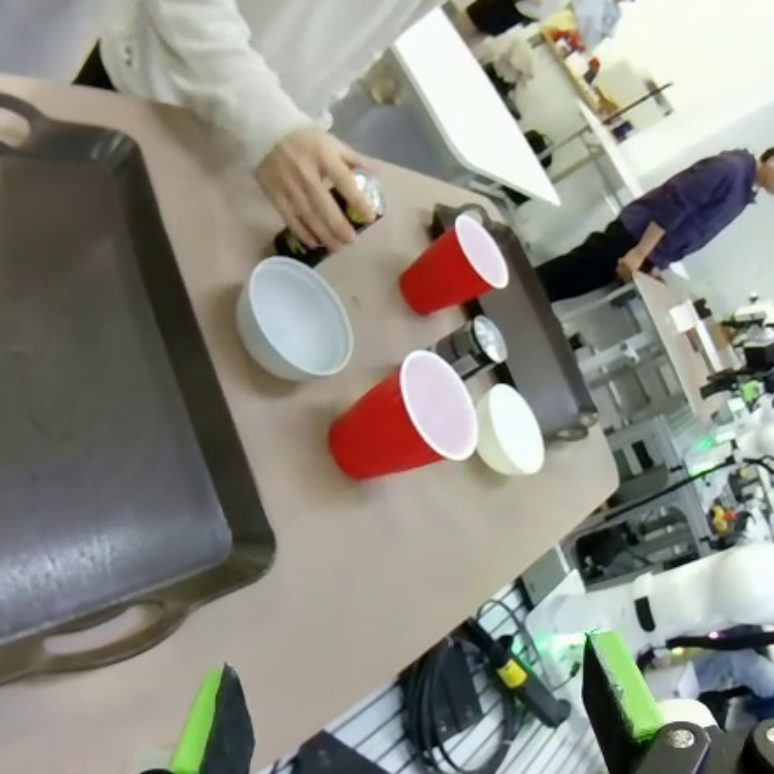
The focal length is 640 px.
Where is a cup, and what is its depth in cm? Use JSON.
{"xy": [415, 421], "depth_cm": 49.8}
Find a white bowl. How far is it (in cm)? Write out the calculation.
Position in the image: (291, 319)
Opposite edges: (248, 279), (340, 371)
Size in the image = sqrt((340 - 248)**2 + (371 - 279)**2) = 130 px
Real size ~ 11.1 cm
Distance from the camera = focal length * real size / size in the image = 640 * 11.1 / 130 = 54.6 cm
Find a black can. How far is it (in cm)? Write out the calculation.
Position in the image: (475, 349)
Opposite edges: (458, 328), (486, 370)
Size in the image = sqrt((486 - 458)**2 + (370 - 328)**2) = 50 px
Real size ~ 5.0 cm
Distance from the camera = focal length * real size / size in the image = 640 * 5.0 / 50 = 64.0 cm
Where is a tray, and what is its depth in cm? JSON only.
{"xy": [23, 401], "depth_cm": 35.5}
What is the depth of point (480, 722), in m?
0.786
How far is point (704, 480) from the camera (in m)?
2.295
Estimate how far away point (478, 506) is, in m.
0.713
